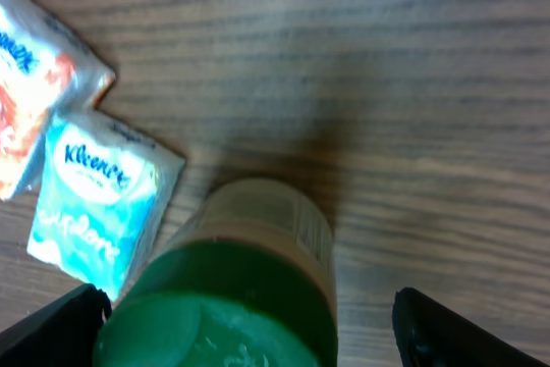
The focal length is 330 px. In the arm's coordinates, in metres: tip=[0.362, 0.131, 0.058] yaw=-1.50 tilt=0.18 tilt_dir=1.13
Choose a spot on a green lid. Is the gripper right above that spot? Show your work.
Green lid: at (239, 296)
Where the gripper would land: (256, 303)
Gap right in the image ≈ -0.001 m
Gap up in the image ≈ 0.016 m
Image right, in the arm's axes = (cos(yaw), sin(yaw)) = (cos(-1.50), sin(-1.50)) = (0.071, -0.997)
Image up, in the arm's axes = (-sin(yaw), cos(yaw)) = (0.997, 0.071)
Move = gap right × image right + gap up × image up = -0.001 × (0.071, -0.997) + 0.016 × (0.997, 0.071) = (0.016, 0.002) m
Target = tip + move = (0.362, 0.131) + (0.016, 0.002) = (0.378, 0.133) m
Distance to move = √(0.016² + 0.002²) = 0.016 m
Lined up (within 0.02 m)? 0.016 < 0.02, so yes
